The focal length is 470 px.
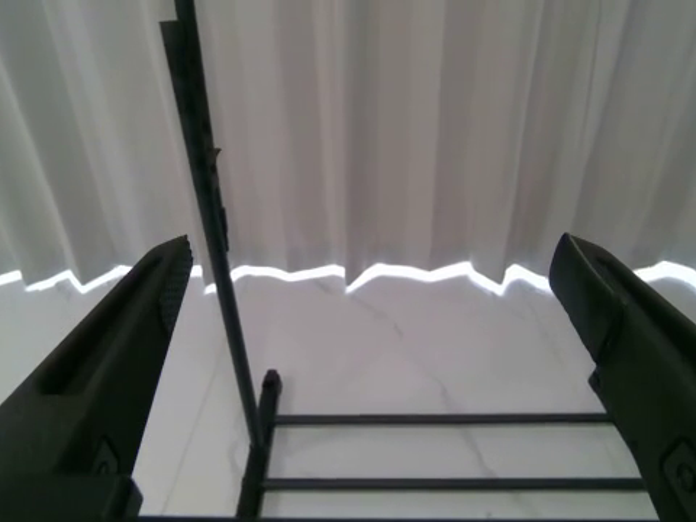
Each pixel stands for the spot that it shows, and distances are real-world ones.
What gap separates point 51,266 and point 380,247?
3.277ft

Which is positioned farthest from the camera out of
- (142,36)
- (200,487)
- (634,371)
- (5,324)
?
(5,324)

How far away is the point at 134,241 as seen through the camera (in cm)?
139.5

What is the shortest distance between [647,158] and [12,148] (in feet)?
5.469

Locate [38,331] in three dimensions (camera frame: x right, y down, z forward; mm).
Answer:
(-820, 187, 1216)

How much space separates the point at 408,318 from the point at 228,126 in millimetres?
689

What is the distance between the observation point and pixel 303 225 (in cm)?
135.8

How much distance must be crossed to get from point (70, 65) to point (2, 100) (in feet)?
0.683

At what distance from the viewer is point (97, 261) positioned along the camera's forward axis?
141.0 centimetres

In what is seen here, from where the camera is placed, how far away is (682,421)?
0.132 metres

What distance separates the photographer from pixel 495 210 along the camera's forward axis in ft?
4.232

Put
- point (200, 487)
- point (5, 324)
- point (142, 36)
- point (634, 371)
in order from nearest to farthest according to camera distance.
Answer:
point (634, 371) → point (200, 487) → point (142, 36) → point (5, 324)

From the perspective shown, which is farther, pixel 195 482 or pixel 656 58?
pixel 656 58

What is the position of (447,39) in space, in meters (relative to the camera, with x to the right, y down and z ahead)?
(0.231, -0.512, 1.094)

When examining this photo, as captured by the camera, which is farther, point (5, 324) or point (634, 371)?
point (5, 324)

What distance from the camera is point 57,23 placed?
1.080 m

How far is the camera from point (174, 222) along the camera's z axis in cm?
134.5

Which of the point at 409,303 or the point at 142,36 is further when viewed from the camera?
the point at 409,303

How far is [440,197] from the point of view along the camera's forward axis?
1.299 meters

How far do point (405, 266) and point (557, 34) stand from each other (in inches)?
27.68

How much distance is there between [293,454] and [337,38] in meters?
0.915

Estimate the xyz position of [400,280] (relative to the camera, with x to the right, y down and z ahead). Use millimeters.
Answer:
(158, 58, 1397)

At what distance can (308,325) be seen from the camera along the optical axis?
4.061 ft
